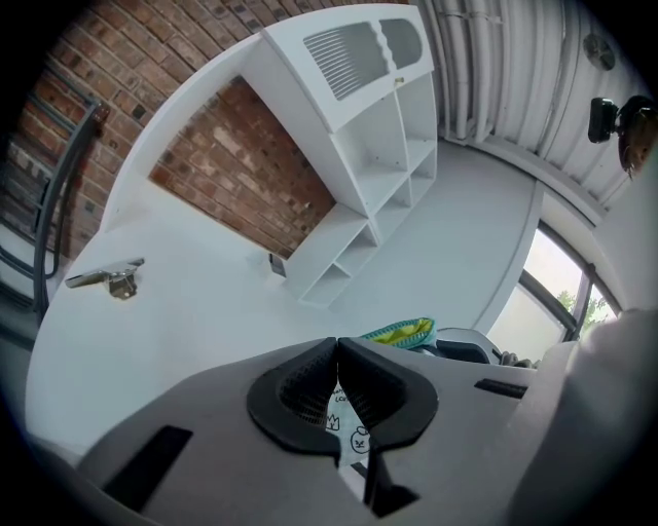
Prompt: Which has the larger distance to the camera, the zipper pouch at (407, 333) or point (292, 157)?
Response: point (292, 157)

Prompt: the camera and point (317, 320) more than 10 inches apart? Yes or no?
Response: Yes

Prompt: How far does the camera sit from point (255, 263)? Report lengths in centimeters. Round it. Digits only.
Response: 68

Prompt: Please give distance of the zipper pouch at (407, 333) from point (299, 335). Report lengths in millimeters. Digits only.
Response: 453

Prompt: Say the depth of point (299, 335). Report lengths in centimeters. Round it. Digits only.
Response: 48

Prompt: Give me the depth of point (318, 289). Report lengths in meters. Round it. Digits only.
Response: 0.98

